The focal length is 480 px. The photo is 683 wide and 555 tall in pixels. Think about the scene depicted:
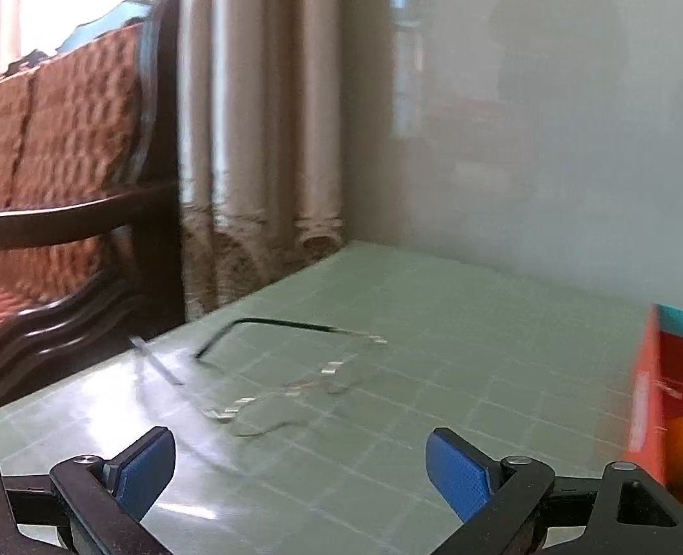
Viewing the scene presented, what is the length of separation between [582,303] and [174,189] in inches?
21.33

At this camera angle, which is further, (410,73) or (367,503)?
(410,73)

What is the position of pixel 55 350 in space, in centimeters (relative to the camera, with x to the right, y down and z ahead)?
(-39.1, 9.5, 57.4)

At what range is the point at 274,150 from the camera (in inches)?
23.66

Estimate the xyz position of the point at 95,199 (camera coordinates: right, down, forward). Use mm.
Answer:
(-316, -107, 563)

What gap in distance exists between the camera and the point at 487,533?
6.9 centimetres

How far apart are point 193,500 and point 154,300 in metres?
0.525

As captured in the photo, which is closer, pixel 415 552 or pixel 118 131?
pixel 415 552

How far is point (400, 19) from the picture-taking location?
0.560 metres

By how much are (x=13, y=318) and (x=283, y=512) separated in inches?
21.89

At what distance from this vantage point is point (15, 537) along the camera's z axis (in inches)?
2.18

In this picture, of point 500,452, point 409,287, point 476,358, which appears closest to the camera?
point 500,452

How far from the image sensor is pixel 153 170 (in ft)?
2.176

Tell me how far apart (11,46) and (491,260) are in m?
1.708

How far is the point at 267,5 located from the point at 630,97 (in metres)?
0.441

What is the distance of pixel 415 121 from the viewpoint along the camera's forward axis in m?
0.590

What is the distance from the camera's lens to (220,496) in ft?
0.668

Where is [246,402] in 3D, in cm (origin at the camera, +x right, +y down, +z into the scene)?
(-5.6, 7.4, 27.7)

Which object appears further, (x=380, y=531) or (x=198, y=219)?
(x=198, y=219)

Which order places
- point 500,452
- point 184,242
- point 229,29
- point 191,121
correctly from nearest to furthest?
1. point 500,452
2. point 229,29
3. point 191,121
4. point 184,242

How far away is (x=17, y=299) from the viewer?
0.802 metres

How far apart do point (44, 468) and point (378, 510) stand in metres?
0.173

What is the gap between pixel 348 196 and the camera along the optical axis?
0.670 metres
